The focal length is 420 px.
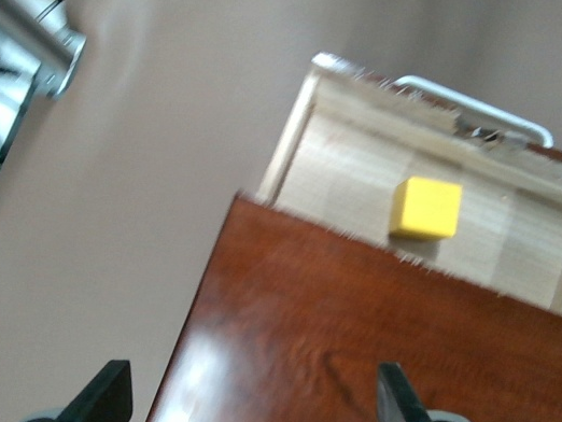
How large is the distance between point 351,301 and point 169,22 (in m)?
0.469

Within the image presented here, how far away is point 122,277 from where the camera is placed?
0.552 meters

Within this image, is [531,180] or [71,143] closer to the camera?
[531,180]

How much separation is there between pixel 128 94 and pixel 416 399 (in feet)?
1.847

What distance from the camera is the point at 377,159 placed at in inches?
17.57

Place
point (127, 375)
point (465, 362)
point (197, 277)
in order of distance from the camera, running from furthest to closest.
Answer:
point (197, 277)
point (465, 362)
point (127, 375)

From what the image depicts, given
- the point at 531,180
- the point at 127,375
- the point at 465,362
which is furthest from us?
the point at 531,180

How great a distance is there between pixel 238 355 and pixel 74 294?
327 mm

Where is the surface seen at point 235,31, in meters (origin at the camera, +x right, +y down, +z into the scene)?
(-0.063, -0.246, 0.582)

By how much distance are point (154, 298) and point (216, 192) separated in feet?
0.538

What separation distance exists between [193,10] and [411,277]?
1.555 feet

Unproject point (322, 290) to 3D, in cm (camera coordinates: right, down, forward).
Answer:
(3.3, 6.4, 33.5)

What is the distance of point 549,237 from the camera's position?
43.5 centimetres

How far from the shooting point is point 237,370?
0.330 m

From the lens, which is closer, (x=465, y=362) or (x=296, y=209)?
(x=465, y=362)

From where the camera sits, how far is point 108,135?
22.49 inches

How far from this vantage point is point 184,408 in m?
0.328

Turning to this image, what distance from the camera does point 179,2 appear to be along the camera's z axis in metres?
0.588

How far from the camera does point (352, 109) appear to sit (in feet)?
1.397

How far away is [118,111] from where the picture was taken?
0.574 m

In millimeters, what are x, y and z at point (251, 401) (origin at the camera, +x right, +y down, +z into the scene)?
(-24, 152, 328)

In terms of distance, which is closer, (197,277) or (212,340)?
(212,340)

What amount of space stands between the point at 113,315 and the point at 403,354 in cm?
38.9
